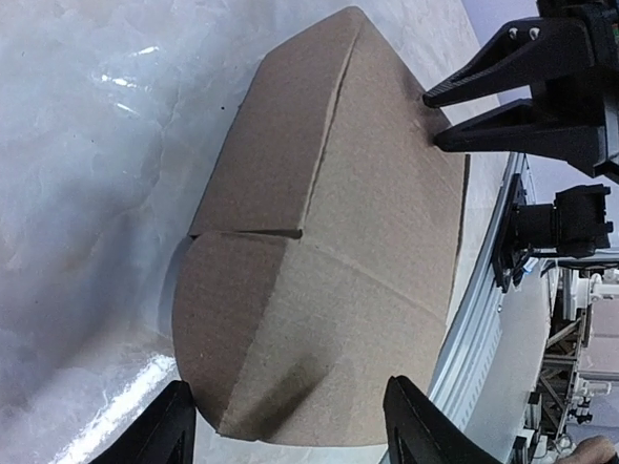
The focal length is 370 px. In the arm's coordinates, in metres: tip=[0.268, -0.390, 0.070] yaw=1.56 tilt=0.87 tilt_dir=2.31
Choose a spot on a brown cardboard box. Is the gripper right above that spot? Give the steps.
Brown cardboard box: at (316, 279)
Going straight down, the gripper lands at: (282, 393)
Offset right in the image: about 0.013 m
Offset up in the image: about 0.032 m
Image right, in the arm's axes = (cos(yaw), sin(yaw)) = (cos(1.56), sin(1.56)) = (0.011, 1.000)
Image up, in the arm's axes = (-sin(yaw), cos(yaw)) = (-1.000, 0.011)
Move = offset right * image right + offset up * image up = 0.013 * (0.011, 1.000) + 0.032 * (-1.000, 0.011) = (-0.032, 0.013) m
Target = tip + move = (0.268, -0.390) + (-0.032, 0.013) = (0.236, -0.377) m
Distance to move = sqrt((-0.032)^2 + 0.013^2) = 0.035 m
Lined up (within 0.02 m)? 0.035 >= 0.02, so no
